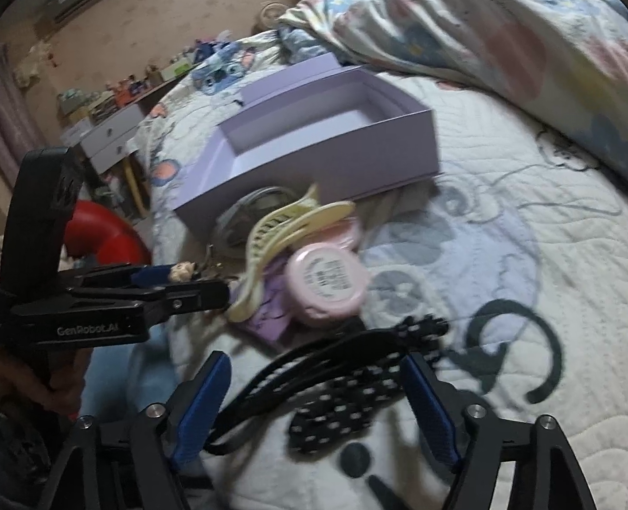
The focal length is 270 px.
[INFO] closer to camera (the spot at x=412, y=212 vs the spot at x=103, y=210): spot at x=412, y=212
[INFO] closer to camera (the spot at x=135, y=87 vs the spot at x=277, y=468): spot at x=277, y=468
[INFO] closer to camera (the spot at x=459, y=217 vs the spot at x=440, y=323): spot at x=440, y=323
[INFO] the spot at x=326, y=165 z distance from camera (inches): 7.6
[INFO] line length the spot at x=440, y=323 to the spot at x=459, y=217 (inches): 3.9
